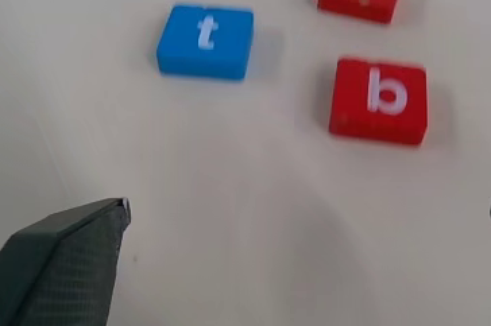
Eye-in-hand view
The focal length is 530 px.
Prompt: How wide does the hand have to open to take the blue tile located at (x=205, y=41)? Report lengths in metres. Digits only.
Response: 0.033

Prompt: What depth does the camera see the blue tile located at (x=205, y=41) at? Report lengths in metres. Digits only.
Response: 0.190

